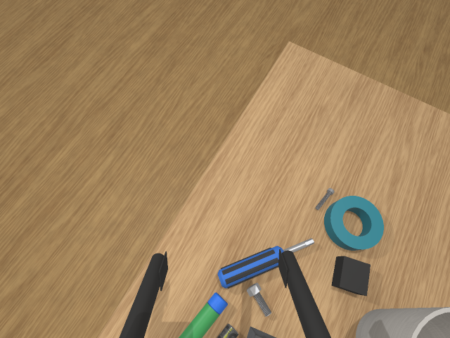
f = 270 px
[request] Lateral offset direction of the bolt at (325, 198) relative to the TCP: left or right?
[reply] right
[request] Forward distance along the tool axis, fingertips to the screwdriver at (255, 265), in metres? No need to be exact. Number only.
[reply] 0.08
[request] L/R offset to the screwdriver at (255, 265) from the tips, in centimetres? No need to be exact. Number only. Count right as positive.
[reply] 3
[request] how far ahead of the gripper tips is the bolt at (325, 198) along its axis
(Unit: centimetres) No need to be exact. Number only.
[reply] 14
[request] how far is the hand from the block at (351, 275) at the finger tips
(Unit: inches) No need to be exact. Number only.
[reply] 7
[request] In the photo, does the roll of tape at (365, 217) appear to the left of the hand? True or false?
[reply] False.
